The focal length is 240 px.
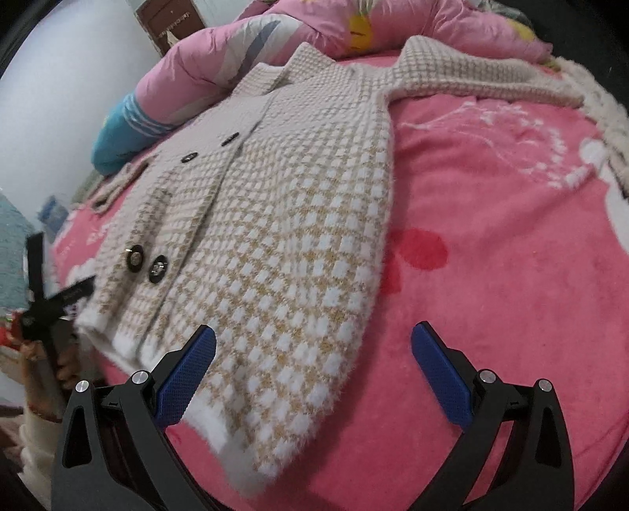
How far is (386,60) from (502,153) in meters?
0.458

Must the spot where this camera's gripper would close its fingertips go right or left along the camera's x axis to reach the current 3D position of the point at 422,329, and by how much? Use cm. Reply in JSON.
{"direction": "right", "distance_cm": 4.8}

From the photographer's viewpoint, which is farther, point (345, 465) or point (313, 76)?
point (313, 76)

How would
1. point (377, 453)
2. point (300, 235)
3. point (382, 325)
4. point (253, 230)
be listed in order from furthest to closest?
point (253, 230) > point (300, 235) > point (382, 325) > point (377, 453)

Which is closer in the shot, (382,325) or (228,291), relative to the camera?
(382,325)

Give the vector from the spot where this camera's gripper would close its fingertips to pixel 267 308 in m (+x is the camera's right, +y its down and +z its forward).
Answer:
(-0.027, -0.009, 0.004)

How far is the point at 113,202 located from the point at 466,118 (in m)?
0.673

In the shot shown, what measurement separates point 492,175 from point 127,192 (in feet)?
1.996

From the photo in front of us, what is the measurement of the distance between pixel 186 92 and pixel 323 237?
74.1 centimetres

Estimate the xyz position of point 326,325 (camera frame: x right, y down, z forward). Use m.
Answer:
(0.006, 0.030, 0.108)

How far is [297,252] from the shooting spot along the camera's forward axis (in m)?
0.137

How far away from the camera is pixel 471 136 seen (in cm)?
17.2

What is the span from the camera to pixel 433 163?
17.2cm

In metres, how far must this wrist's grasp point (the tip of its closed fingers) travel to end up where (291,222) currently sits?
0.064

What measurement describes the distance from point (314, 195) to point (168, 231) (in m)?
0.153

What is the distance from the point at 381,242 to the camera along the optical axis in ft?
0.420

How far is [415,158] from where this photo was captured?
18.1cm

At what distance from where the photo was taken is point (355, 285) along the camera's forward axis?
0.372 feet

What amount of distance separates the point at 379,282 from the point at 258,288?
0.070 meters

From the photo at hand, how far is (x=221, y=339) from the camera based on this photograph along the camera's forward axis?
0.429ft

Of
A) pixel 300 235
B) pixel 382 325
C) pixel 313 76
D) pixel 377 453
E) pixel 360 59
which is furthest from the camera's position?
pixel 360 59

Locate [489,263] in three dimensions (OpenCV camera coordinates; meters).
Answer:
(0.103, 0.002, 0.115)

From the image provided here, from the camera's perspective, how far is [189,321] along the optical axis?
0.140 m

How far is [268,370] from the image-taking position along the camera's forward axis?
10.8cm

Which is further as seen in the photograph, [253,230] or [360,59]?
[360,59]

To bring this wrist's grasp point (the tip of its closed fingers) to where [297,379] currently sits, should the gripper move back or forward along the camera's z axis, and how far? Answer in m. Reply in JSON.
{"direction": "back", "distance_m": 0.033}

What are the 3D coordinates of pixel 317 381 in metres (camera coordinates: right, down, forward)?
(0.002, 0.050, 0.092)
